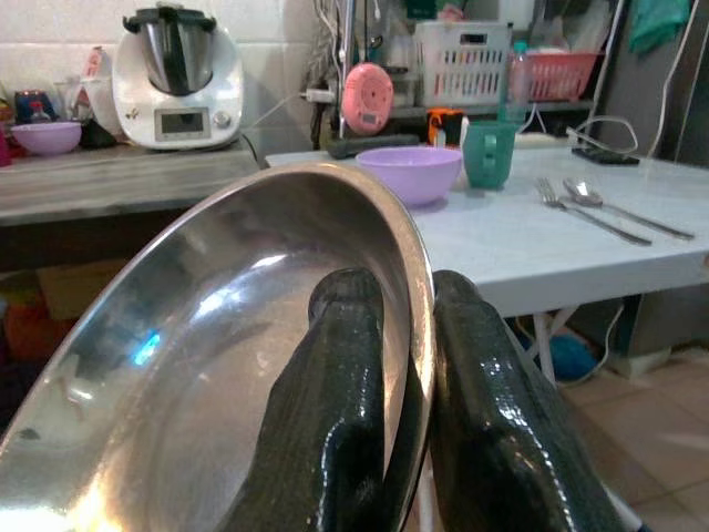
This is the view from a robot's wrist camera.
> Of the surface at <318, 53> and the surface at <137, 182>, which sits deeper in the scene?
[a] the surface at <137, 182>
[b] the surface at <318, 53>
b
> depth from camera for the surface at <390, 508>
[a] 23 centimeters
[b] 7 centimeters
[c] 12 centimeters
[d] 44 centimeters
b
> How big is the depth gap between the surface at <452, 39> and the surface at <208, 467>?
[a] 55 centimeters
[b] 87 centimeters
b
